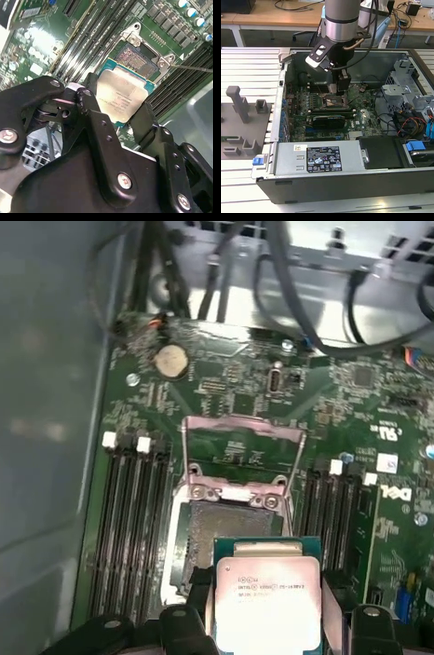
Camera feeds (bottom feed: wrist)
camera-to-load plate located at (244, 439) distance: 237mm
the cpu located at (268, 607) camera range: 143mm
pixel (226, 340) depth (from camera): 241mm
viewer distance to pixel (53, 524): 205mm
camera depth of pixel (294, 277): 253mm
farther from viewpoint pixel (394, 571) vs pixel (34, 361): pixel (394, 571)
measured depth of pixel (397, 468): 230mm
